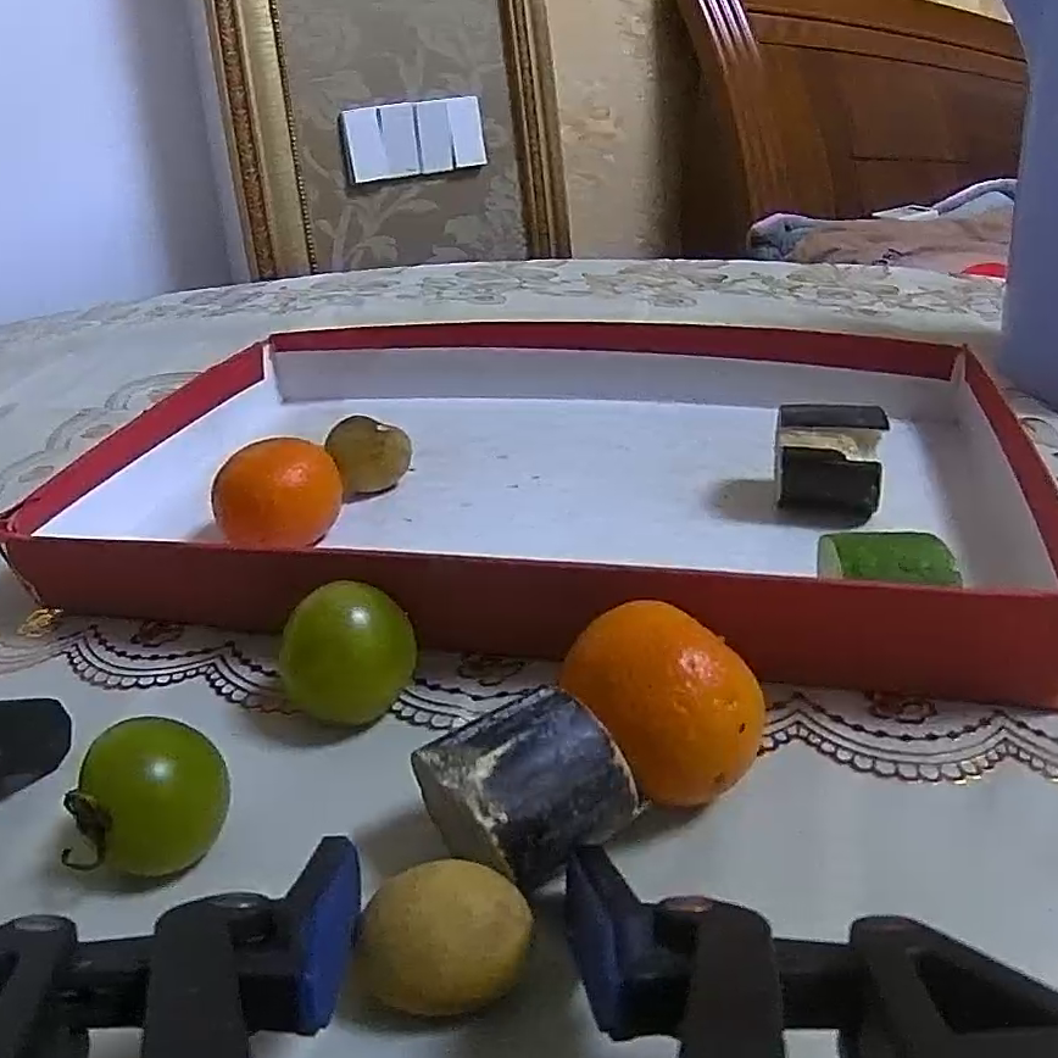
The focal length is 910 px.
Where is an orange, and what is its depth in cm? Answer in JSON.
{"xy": [667, 702], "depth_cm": 16.6}
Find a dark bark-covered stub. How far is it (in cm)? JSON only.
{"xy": [532, 785], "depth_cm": 15.8}
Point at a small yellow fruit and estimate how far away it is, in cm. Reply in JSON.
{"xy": [445, 934], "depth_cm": 14.2}
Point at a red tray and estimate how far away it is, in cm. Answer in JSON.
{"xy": [538, 607], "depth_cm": 21.9}
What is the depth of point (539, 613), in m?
0.220
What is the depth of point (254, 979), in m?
0.091
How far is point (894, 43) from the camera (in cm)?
113.6
